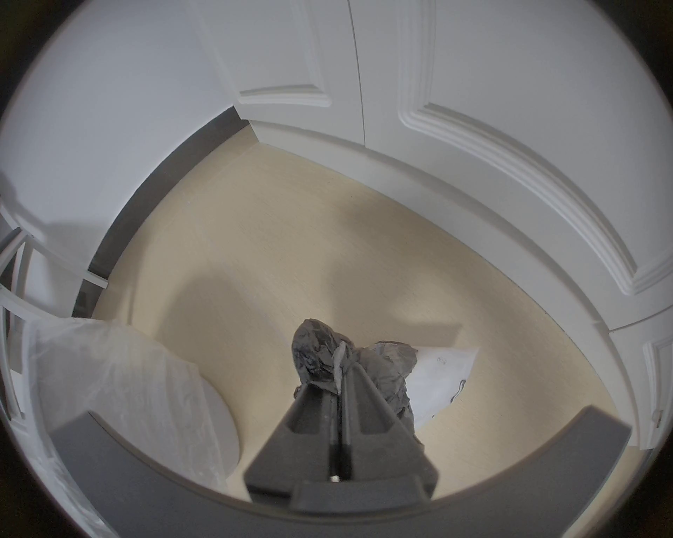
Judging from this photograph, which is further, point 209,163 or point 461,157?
point 209,163

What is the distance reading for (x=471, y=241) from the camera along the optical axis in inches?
8.40

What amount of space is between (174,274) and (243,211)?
20.2cm

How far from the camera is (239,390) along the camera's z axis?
0.203 metres

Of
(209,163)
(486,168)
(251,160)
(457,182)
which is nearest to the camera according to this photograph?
(486,168)

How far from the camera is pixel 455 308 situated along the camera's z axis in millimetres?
203

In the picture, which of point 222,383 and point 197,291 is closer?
point 222,383

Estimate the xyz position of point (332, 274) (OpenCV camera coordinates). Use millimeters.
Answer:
(-5, 6, 247)

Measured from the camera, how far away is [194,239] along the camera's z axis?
1.074ft

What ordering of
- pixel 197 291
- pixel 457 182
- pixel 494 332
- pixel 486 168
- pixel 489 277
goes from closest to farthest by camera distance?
pixel 486 168 → pixel 457 182 → pixel 494 332 → pixel 489 277 → pixel 197 291

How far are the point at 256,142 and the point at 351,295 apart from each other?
53.2 cm

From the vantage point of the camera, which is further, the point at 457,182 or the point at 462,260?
the point at 462,260

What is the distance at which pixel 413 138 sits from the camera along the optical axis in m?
0.153

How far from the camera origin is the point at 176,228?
362mm

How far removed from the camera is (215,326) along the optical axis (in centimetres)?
24.4

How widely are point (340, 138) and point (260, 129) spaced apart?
0.292 m

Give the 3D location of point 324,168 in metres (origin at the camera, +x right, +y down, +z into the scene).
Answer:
(-0.026, -0.206, 0.337)

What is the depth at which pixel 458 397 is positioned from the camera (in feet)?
0.526

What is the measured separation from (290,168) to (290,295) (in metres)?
0.281

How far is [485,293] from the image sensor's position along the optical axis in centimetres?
20.2

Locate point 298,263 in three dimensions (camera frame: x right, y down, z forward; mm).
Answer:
(-56, -9, 261)

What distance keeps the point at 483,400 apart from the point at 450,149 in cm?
28.4

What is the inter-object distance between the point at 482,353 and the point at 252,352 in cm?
30.2
